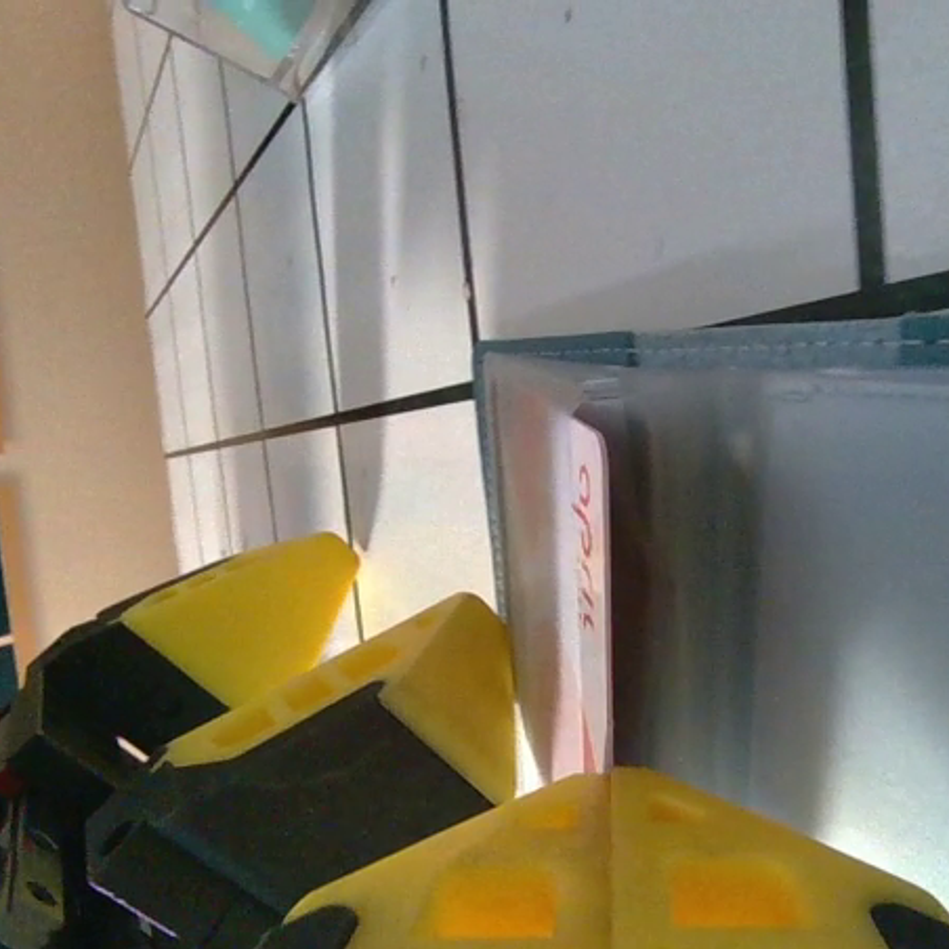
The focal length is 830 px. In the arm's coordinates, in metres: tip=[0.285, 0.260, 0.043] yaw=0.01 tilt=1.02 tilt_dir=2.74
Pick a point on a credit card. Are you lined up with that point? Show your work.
Credit card: pixel (591, 565)
Where the gripper would land if it went straight down: (787, 757)
Offset right in the picture ≈ -0.024 m
Offset up in the picture ≈ 0.024 m
Picture right, in the arm's axes = (cos(yaw), sin(yaw)) = (cos(0.01), sin(0.01)) = (1.000, 0.010)
Picture up, in the arm's axes = (-sin(yaw), cos(yaw)) = (-0.010, 1.000)
Move = offset right · picture right + offset up · picture up = -0.024 · (1.000, 0.010) + 0.024 · (-0.010, 1.000) = (-0.024, 0.024) m
New position = tip + move = (0.285, 0.260) + (-0.024, 0.024) = (0.261, 0.284) m
Length of the move = √((-0.024)² + 0.024²) = 0.034 m
Lined up (within 0.02 m)? 0.034 ≥ 0.02, so no
